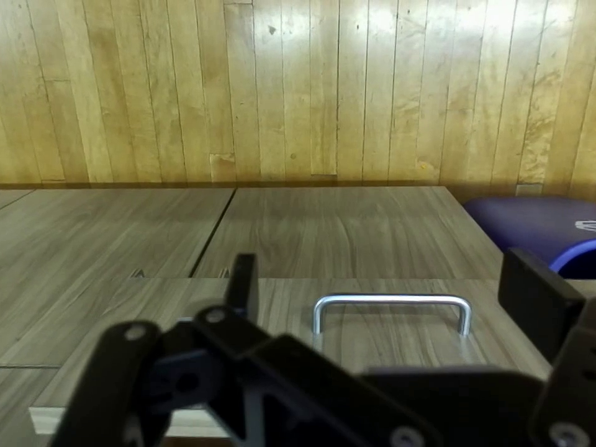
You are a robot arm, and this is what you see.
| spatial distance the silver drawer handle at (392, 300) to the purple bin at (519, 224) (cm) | 50.3 |
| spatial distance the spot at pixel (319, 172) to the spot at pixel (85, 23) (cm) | 58.4 |
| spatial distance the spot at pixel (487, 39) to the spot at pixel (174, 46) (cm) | 64.5 |
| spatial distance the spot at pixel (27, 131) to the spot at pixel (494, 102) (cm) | 103.4 |
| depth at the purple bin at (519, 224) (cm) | 74.8 |
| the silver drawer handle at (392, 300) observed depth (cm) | 34.2 |
